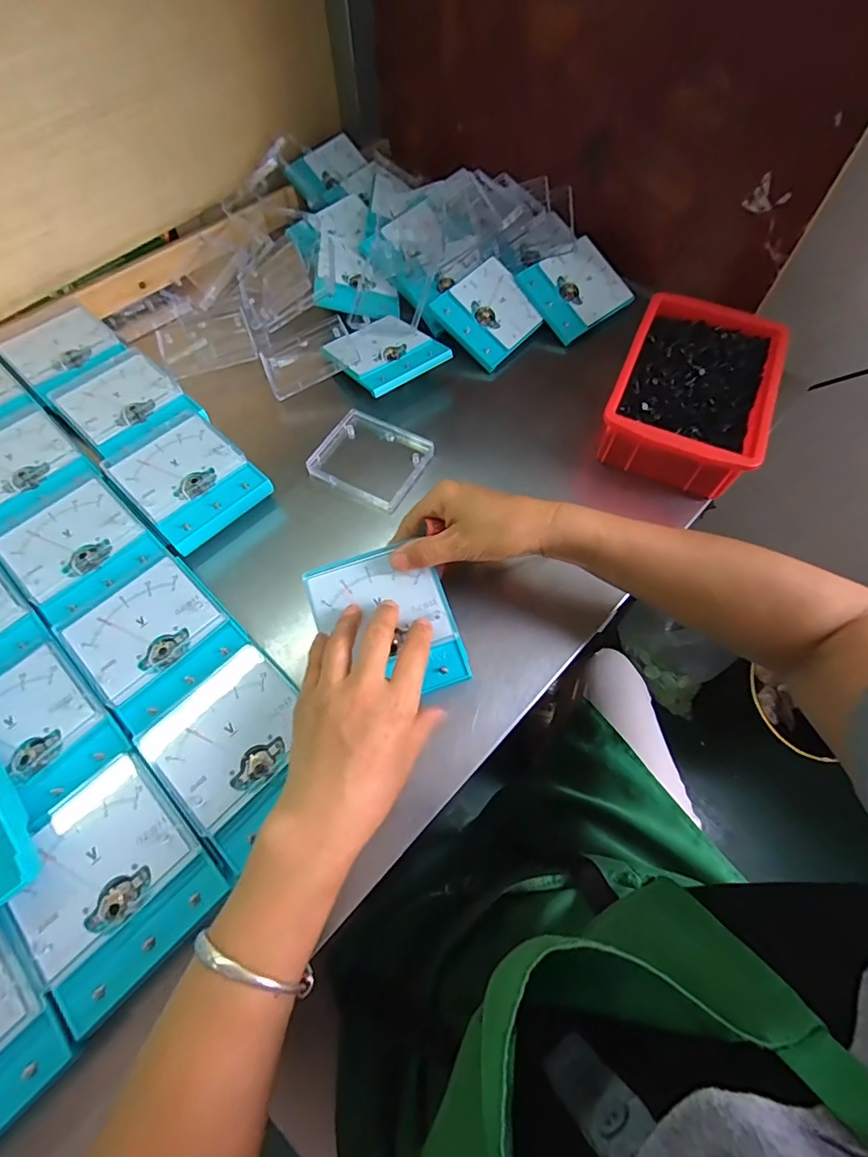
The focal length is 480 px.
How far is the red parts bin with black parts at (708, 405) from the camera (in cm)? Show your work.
Endpoints: (728, 307), (664, 486)
True span ≈ 18.6 cm
Apparent span = √((728 - 664)² + (486 - 307)²) = 190 px
Depth = focal length · true span / apparent span = 480 · 18.6 / 190 = 47.0 cm
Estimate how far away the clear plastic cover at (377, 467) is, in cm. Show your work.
Endpoints: (327, 436), (416, 482)
True span ≈ 10.0 cm
Apparent span = √((416 - 327)² + (482 - 436)²) = 100 px
Depth = focal length · true span / apparent span = 480 · 10.0 / 100 = 48.0 cm
